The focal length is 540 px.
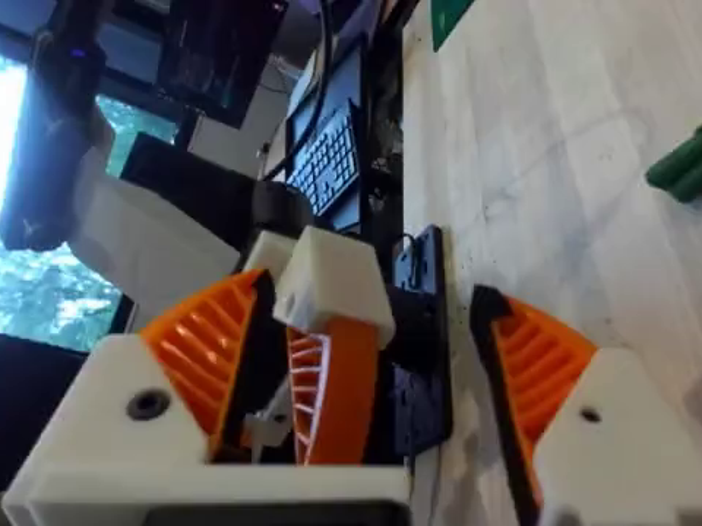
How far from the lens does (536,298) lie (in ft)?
1.156

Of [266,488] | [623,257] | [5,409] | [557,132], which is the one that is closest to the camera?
[266,488]

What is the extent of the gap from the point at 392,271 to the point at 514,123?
19.6cm

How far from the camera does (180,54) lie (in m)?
1.739

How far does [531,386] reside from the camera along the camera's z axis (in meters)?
0.167

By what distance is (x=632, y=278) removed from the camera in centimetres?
28.6

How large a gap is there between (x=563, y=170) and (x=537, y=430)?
25.6 cm

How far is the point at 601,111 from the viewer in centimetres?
34.8

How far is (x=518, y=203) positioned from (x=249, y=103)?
1.686 meters

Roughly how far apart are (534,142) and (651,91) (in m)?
0.102

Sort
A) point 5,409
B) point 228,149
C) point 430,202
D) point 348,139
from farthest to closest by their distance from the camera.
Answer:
point 228,149 > point 5,409 > point 348,139 > point 430,202

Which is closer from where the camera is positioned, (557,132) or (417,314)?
(557,132)

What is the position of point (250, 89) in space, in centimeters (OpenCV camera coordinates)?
(-35.0, -60.8, 187.3)

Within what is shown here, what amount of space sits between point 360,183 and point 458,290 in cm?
30.7

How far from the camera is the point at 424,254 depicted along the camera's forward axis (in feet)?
1.607

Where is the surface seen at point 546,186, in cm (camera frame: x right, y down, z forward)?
(13.9, -5.5, 37.8)

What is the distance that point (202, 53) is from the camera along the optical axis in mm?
1736

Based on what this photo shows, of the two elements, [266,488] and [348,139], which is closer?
[266,488]

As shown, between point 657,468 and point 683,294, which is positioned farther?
point 683,294

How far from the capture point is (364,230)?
68.4cm

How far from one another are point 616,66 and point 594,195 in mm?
92

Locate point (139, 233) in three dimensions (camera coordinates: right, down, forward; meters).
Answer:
(-0.110, -0.016, 0.282)

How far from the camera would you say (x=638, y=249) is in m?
0.288
